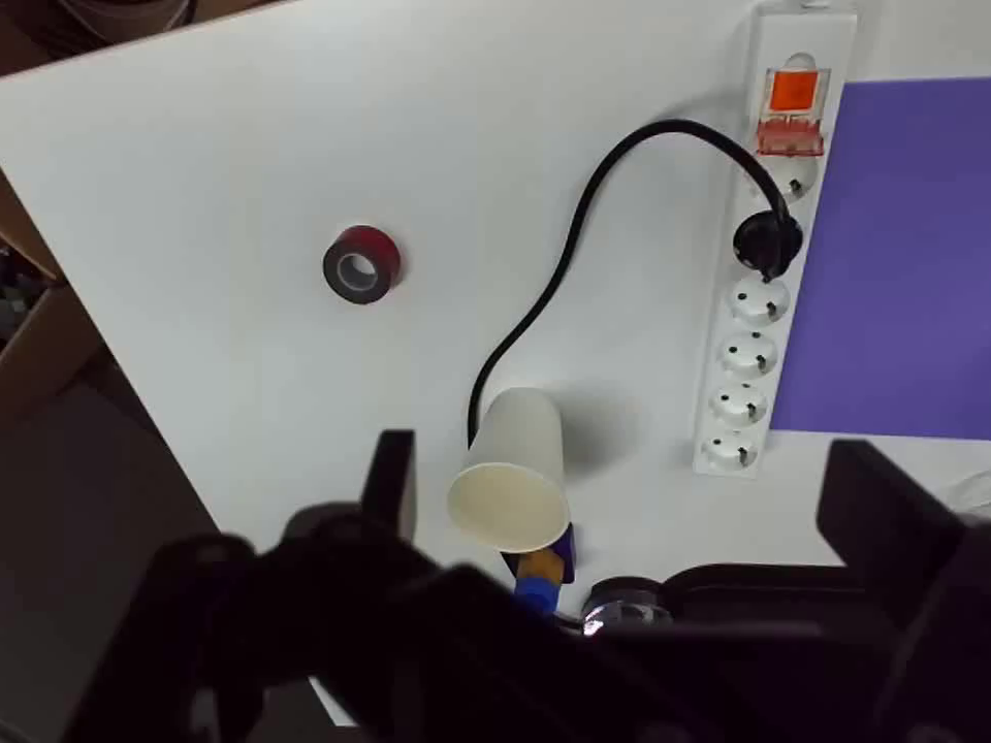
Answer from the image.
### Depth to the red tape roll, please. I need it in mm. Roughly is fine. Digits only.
540

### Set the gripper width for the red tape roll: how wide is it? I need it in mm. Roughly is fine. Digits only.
56

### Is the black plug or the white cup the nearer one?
black plug

